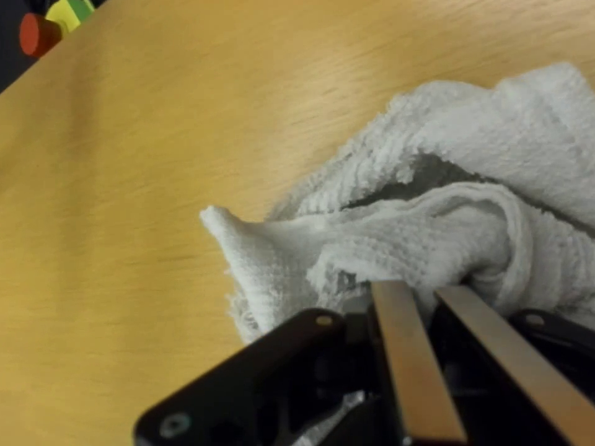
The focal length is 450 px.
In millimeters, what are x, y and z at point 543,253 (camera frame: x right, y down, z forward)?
(74, 9, 134)

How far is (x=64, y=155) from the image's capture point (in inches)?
15.81

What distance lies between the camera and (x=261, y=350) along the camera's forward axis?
0.104 m

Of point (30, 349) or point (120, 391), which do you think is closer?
point (120, 391)

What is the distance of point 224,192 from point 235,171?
16mm

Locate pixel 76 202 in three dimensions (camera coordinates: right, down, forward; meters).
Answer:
(-0.189, -0.018, 0.397)

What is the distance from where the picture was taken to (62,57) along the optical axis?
1.273ft

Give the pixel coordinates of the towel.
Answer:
(567, 142)

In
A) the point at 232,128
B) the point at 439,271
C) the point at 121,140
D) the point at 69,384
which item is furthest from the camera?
the point at 69,384

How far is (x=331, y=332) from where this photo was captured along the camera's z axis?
0.113m

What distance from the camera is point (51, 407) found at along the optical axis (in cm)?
45.9

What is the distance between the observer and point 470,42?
18.7 cm

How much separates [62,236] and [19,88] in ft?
0.499

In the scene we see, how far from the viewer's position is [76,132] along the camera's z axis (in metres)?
0.386

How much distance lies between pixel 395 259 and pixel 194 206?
0.192m

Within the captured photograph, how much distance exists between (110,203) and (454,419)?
34.3 cm

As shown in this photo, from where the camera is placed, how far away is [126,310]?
36.4 centimetres

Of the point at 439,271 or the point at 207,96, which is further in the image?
the point at 207,96
